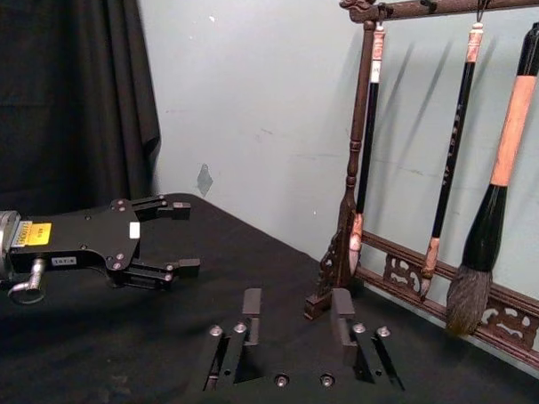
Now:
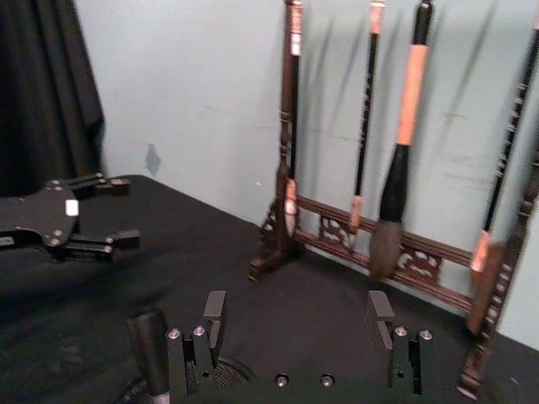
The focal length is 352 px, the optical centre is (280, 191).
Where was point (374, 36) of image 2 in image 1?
[469, 64]
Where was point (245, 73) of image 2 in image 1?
[308, 98]
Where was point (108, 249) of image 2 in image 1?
[168, 277]
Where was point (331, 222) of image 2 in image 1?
[400, 262]
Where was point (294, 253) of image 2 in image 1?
[352, 291]
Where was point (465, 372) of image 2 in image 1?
out of view
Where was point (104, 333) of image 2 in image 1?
[154, 363]
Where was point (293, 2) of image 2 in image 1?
[376, 28]
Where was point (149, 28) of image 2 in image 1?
[213, 51]
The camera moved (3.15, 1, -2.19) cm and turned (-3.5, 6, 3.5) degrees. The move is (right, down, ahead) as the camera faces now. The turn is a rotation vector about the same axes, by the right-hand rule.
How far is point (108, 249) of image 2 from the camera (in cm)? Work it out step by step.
Match in image 1: (168, 277)
Lens distortion: small
With the camera's turn undone = (168, 277) rotated by (3.5, -6, -3.5) degrees = (133, 265)
Parallax in x = 133 − 108 = 25 px
Pixels from centre = 133 − 280 = -147 px
Depth = (focal length × move right − pixels from centre × move ahead) / parallax = (352 × 3.15 − (-147) × (-2.19)) / 25 = (1108.8 − 321.93) / 25 = 786.87 / 25 = 31.5 cm
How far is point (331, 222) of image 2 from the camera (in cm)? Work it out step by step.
Match in image 1: (400, 262)
Lens distortion: small
With the camera's turn undone = (400, 262) rotated by (3.5, -6, -3.5) degrees = (362, 232)
Parallax in x = 362 − 331 = 31 px
Pixels from centre = 362 − 280 = 82 px
Depth = (focal length × move right − pixels from centre × move ahead) / parallax = (352 × 3.15 − 82 × (-2.19)) / 31 = (1108.8 − (-179.58)) / 31 = 1288.38 / 31 = 41.6 cm
